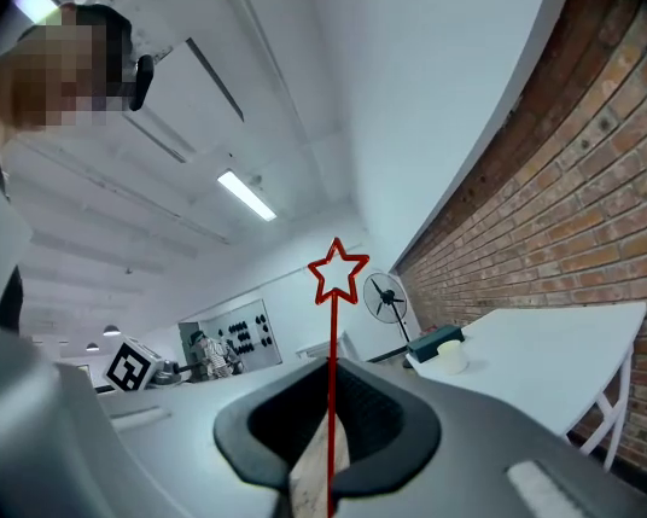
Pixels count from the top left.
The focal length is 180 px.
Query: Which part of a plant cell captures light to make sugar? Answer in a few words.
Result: The chloroplast
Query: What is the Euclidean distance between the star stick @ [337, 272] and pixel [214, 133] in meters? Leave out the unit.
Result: 2.74
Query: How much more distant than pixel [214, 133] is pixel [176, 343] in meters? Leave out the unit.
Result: 3.07
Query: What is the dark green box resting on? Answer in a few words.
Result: The white table
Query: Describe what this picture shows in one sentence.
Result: A wide-angle view from a gripper shows a red star-topped stick in front of a room with a white table, a fan, a brick wall and a person partly visible at the upper left.
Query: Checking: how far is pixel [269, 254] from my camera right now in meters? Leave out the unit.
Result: 3.77
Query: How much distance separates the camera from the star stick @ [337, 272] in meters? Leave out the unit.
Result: 3.36
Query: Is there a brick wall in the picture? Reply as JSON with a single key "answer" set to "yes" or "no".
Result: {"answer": "yes"}
